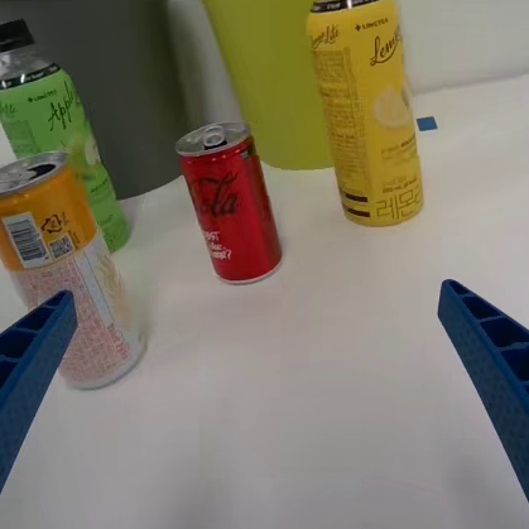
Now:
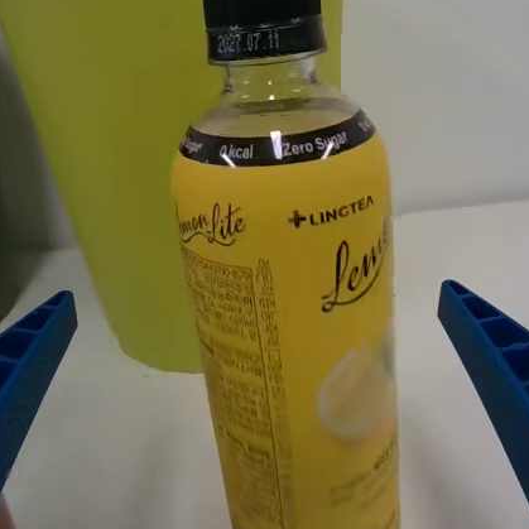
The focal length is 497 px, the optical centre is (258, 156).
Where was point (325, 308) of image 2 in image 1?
[371, 64]
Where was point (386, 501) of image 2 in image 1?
[410, 167]
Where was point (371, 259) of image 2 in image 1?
[389, 45]
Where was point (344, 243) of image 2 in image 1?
[377, 37]
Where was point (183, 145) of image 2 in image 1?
[311, 9]
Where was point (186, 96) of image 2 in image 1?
[303, 2]
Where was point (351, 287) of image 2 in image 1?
[382, 55]
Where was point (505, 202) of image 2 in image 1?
out of view
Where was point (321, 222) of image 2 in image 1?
[367, 27]
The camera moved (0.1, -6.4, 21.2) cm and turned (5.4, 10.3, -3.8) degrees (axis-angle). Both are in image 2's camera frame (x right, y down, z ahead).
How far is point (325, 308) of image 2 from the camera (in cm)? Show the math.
In image 1: (371, 64)
Lens distortion: small
Without the rotation = (371, 64) rotated by (-5.4, -10.3, 3.8) degrees = (283, 118)
Parallax in y = 118 - 308 = -190 px
Pixels from centre = 118 - 156 = -38 px
Depth = (focal length · move down - pixels from centre · move ahead) / parallax = (497 · (-6.4) - (-38) · 21.2) / (-190) = (-3180.8 - (-805.6)) / (-190) = -2375.2 / (-190) = 12.5 cm
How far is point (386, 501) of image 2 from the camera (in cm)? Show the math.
In image 1: (410, 167)
Lens distortion: too large to triangulate
Depth ≈ 15.9 cm
